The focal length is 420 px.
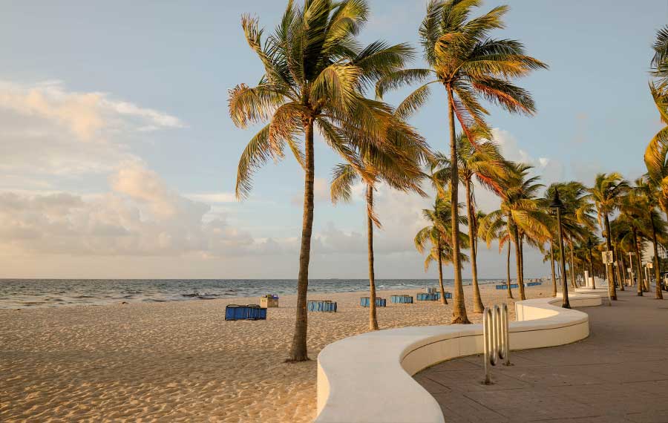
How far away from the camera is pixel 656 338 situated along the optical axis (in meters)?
9.43

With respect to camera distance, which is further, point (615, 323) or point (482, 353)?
point (615, 323)

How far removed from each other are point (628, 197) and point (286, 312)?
22971mm

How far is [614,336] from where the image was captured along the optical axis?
9.84 metres

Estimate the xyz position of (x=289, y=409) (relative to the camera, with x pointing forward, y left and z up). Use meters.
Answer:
(6.64, 0.69, -3.10)

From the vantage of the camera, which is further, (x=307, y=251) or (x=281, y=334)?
(x=281, y=334)

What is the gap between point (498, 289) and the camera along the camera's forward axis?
209 feet

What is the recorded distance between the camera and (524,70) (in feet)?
43.4

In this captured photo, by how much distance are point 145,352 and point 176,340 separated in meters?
2.34

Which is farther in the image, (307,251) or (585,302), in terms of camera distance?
(585,302)

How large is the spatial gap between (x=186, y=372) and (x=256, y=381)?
2096 mm

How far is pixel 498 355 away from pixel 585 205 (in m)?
31.0

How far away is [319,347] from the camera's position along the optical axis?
1245 cm

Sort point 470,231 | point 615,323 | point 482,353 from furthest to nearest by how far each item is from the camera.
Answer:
point 470,231 → point 615,323 → point 482,353

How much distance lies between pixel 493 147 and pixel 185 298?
153 ft

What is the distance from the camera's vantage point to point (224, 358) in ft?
36.9

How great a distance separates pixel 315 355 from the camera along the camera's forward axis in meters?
11.2

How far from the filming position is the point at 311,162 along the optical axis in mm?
10805

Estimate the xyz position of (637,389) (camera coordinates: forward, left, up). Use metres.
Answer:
(5.03, -3.60, -2.12)

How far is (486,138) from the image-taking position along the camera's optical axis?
17766 mm

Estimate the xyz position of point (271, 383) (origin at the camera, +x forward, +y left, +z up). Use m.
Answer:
(8.35, 1.24, -3.39)

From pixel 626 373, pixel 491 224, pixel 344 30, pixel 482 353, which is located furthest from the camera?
pixel 491 224

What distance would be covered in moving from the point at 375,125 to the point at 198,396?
6548mm
